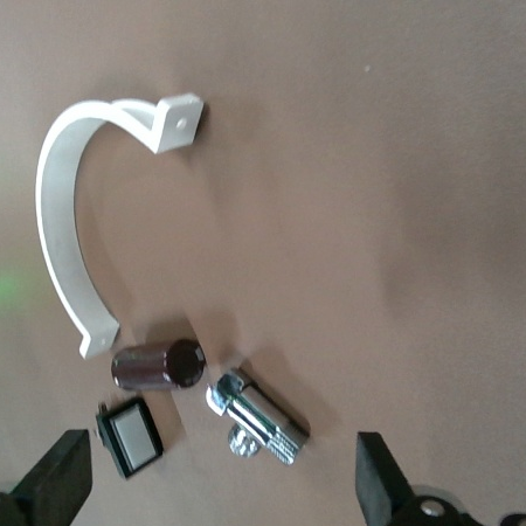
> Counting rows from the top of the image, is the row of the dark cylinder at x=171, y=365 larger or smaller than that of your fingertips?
smaller
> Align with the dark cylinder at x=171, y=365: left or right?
left
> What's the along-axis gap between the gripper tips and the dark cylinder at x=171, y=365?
10 centimetres
